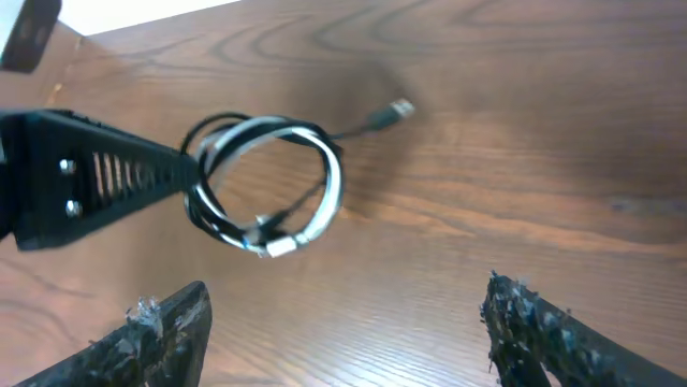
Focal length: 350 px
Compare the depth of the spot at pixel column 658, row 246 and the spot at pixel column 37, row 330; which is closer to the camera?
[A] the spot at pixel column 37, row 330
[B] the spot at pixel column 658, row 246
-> B
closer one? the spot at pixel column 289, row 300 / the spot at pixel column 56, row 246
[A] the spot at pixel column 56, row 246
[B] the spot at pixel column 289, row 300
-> A
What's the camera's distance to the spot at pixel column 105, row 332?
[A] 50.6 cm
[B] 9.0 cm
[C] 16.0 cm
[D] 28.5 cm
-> A
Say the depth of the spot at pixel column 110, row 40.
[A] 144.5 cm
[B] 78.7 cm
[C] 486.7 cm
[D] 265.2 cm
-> B
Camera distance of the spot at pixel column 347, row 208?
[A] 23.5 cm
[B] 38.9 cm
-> B
